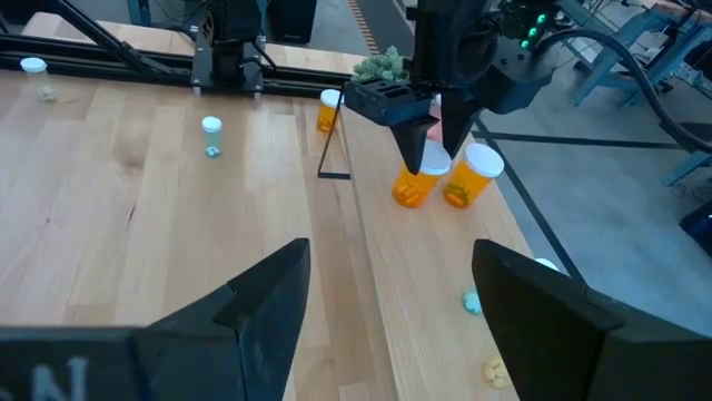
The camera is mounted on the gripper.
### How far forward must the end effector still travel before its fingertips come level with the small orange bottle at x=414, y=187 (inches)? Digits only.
10.9

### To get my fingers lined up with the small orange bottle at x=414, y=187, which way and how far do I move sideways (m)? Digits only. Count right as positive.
+0.053

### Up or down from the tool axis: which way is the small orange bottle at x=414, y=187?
down

